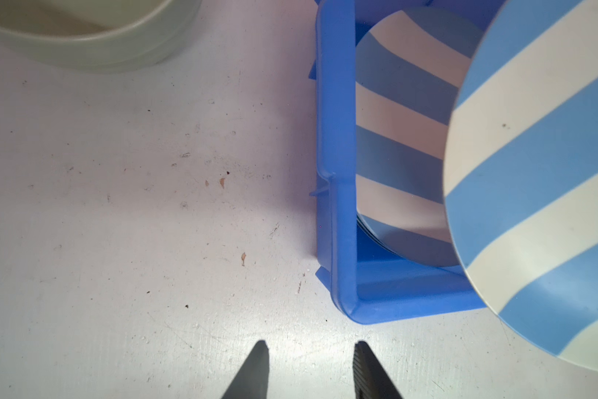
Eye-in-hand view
Should you shift left or right to be lined up with the blue-white striped plate at (552,164)? Tell me briefly. Easy: right.
Project the fingertip-to-blue-white striped plate at (552,164) vector onto the approach axis: how long is it? Tell me briefly. The blue-white striped plate at (552,164): 4.9 cm.
